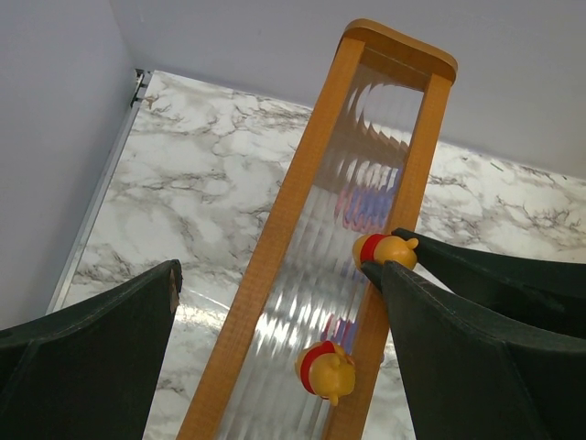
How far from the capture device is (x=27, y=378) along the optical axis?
0.217 feet

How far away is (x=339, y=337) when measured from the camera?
241 millimetres

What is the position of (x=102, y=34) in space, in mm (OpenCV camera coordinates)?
(-274, -269, 502)

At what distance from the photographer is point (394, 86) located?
1.034 ft

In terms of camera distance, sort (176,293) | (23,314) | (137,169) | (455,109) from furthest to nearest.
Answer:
1. (455,109)
2. (137,169)
3. (23,314)
4. (176,293)

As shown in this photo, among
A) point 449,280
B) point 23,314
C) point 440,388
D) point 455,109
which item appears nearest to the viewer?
point 440,388

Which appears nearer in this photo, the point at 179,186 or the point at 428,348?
the point at 428,348

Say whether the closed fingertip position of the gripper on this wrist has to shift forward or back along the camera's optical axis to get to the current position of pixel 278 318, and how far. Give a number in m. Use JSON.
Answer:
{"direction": "forward", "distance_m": 0.088}

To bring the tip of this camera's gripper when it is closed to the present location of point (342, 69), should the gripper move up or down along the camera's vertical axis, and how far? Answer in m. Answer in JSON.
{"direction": "up", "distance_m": 0.151}

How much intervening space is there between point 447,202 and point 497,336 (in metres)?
0.602

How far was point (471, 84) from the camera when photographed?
535mm

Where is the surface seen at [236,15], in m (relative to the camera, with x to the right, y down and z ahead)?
(-0.082, -0.290, 0.493)

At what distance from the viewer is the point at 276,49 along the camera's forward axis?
537mm

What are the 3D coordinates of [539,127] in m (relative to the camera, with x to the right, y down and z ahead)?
(0.406, -0.160, 0.589)

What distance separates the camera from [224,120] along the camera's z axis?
0.602 metres

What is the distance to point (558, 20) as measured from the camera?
42.1 centimetres

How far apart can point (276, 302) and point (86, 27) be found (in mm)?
462

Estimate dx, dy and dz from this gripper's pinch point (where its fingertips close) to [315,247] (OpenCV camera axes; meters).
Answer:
(0.021, -0.003, 0.107)

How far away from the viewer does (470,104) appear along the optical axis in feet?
1.872

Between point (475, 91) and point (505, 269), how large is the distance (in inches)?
18.11

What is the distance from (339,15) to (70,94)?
1.205 ft

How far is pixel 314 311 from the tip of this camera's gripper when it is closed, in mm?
104

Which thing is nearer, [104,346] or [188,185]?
[104,346]

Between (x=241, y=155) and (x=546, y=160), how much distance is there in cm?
56.4

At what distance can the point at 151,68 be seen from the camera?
2.024 ft

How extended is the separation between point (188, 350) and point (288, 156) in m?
0.336

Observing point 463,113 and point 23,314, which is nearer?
point 23,314
